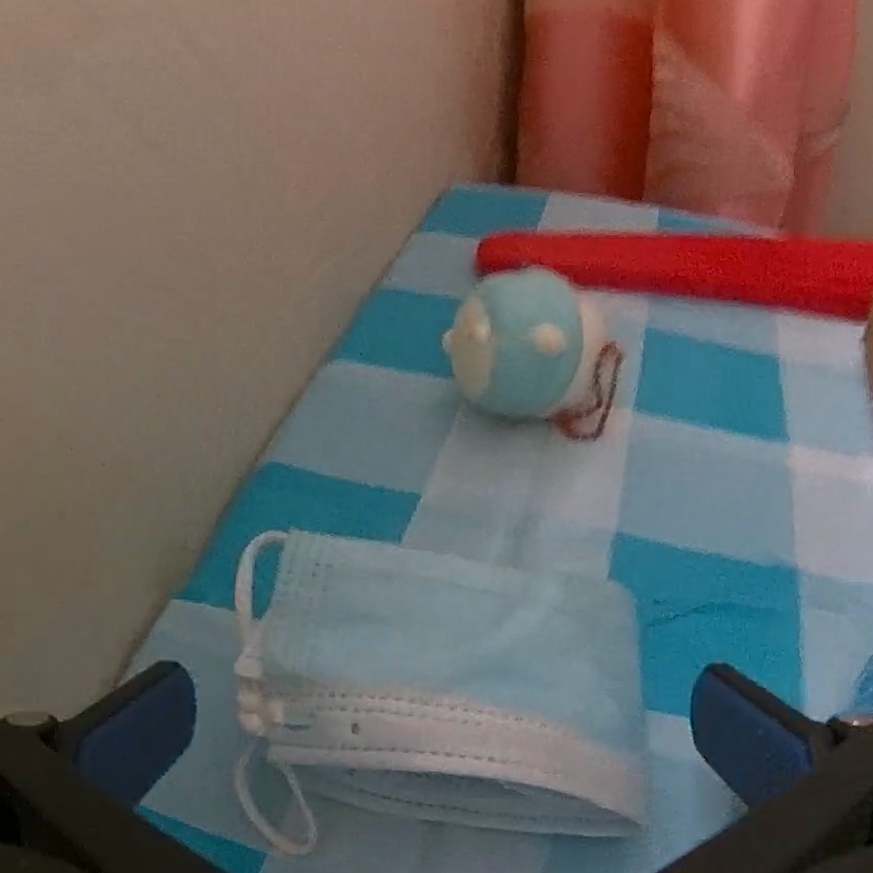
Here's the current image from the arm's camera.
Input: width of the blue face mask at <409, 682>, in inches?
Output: 2.2
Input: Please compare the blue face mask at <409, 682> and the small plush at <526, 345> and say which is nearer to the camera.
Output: blue face mask
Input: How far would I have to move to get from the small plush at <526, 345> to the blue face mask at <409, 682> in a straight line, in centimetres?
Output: 11.6
